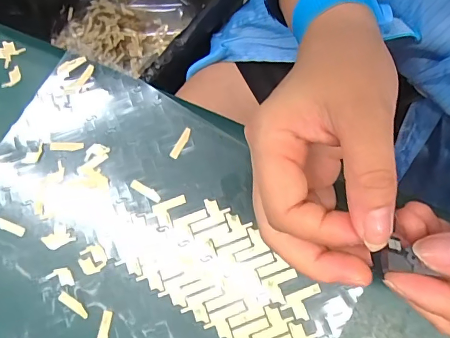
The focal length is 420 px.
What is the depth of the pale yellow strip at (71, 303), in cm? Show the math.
Edges: (59, 294), (88, 315)
Actual size ≈ 2.2 cm
Size in pixels = √((88 - 59)² + (315 - 294)²) = 36 px
Depth = focal length × actual size / size in pixels = 420 × 2.2 / 36 = 25.7 cm
